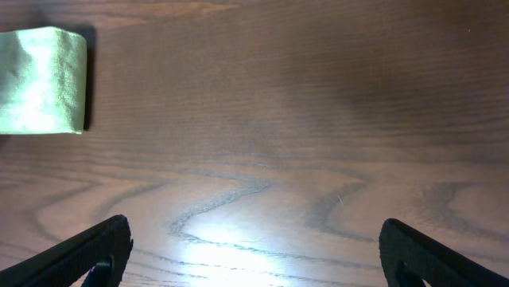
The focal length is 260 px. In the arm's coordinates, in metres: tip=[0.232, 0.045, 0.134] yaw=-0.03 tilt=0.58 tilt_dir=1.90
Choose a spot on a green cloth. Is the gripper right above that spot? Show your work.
Green cloth: pixel (43, 52)
Going straight down, the gripper lands at: (288, 198)
Gap right in the picture ≈ -0.248 m
Gap up in the picture ≈ 0.147 m
Picture right, in the arm's axes = (cos(yaw), sin(yaw)) = (cos(-0.03), sin(-0.03)) = (1.000, -0.030)
Picture up, in the arm's axes = (-sin(yaw), cos(yaw)) = (0.030, 1.000)
Move = gap right × picture right + gap up × picture up = -0.248 × (1.000, -0.030) + 0.147 × (0.030, 1.000) = (-0.244, 0.154) m
Target = tip + move = (0.232, 0.045) + (-0.244, 0.154) = (-0.012, 0.199) m
Distance to move = √((-0.244)² + 0.154²) = 0.289 m
Lined up (within 0.02 m)? 0.289 ≥ 0.02, so no
